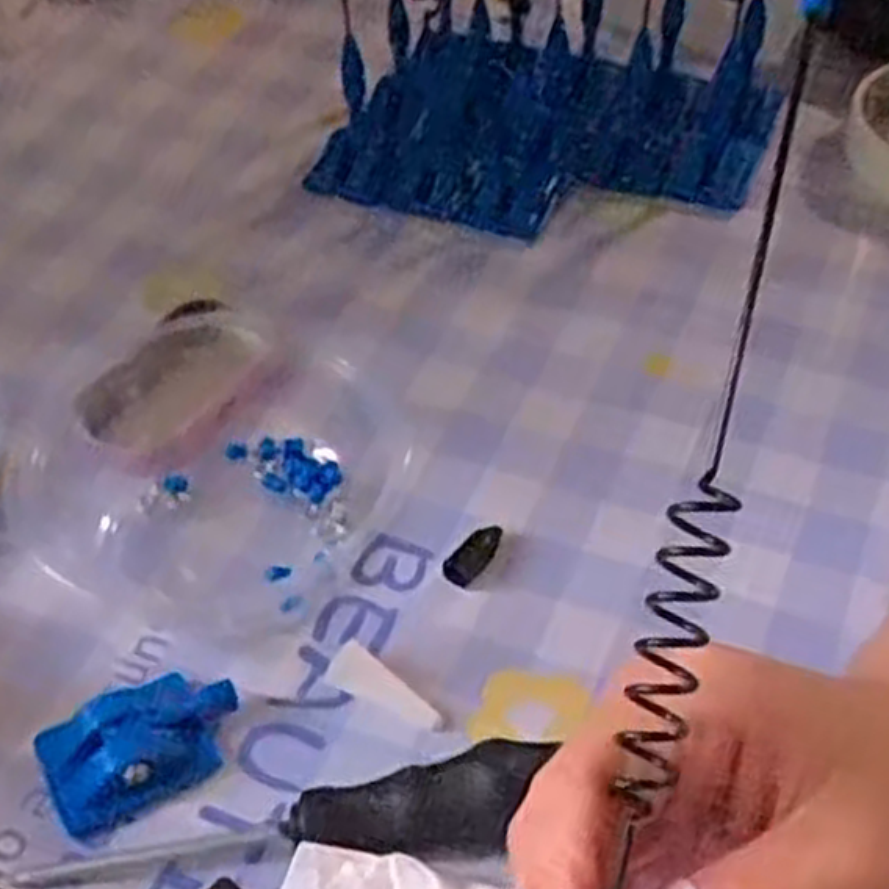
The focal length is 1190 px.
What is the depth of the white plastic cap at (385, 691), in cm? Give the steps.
Edge pixels: (335, 655), (439, 731)
True span ≈ 3.7 cm
Span in the image = √((439 - 335)² + (731 - 655)²) = 129 px
Depth = focal length · true span / span in the image = 1190 · 3.7 / 129 = 34.1 cm
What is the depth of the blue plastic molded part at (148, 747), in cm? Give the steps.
Edge pixels: (47, 798), (238, 694)
True span ≈ 6.0 cm
Span in the image = √((238 - 47)² + (798 - 694)²) = 217 px
Depth = focal length · true span / span in the image = 1190 · 6.0 / 217 = 32.9 cm
